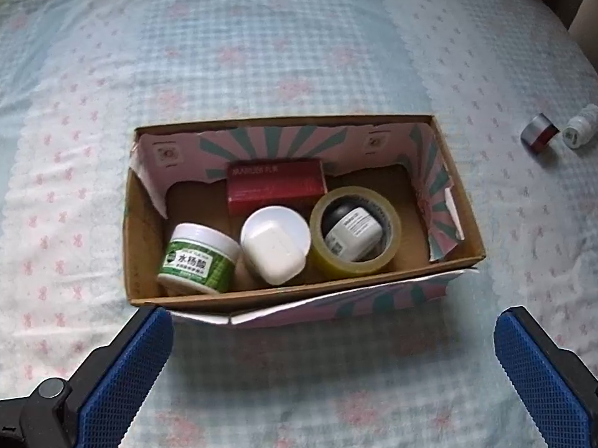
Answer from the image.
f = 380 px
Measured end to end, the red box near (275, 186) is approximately 10.5 cm.
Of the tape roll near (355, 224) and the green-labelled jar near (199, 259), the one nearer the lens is the green-labelled jar.
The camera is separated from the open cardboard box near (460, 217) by 36.5 cm.
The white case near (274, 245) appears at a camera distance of 34.9 cm.
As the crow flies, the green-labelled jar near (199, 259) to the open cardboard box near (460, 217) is 25.0 cm.
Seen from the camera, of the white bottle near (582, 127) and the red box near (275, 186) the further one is the white bottle.
